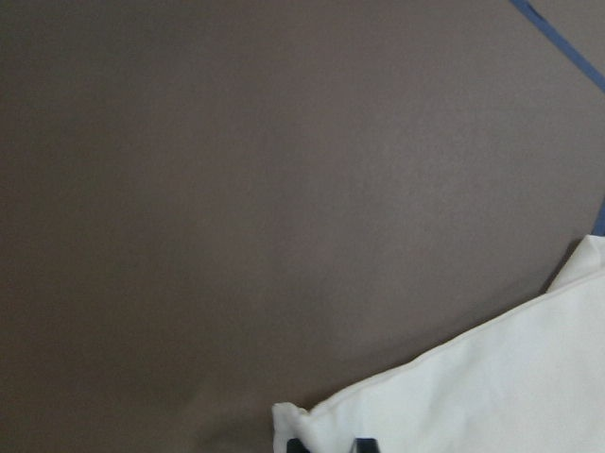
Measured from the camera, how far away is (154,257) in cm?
16.5

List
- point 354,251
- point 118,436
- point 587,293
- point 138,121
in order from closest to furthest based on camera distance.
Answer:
1. point 118,436
2. point 138,121
3. point 354,251
4. point 587,293

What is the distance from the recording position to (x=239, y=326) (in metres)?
0.171

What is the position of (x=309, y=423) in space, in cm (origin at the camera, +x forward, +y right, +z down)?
(16.1, 0.2, 7.1)

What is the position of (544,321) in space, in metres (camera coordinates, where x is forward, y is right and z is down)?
(0.217, 0.119, 0.046)

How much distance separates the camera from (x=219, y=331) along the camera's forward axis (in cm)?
16.8

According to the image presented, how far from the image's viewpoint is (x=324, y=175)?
19.5 cm

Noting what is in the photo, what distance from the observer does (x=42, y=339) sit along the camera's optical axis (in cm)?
14.8

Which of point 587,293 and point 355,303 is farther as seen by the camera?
point 587,293

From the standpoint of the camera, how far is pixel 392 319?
7.60 inches

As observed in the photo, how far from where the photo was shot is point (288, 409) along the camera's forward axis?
6.53 inches

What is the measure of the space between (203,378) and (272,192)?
0.257ft

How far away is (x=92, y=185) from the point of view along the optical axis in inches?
6.40

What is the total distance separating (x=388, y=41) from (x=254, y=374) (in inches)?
6.68

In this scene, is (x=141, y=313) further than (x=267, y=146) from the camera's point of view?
No

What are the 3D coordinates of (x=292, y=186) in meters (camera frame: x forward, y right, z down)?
(0.189, -0.004, -0.018)

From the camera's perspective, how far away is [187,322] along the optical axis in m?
0.165

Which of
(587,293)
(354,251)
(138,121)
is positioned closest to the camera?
(138,121)

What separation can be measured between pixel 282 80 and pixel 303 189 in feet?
0.166

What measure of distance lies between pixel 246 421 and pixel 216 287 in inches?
2.03

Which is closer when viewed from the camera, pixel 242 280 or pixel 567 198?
pixel 242 280

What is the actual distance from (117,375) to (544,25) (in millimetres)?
292

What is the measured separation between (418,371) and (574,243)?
4.82 inches
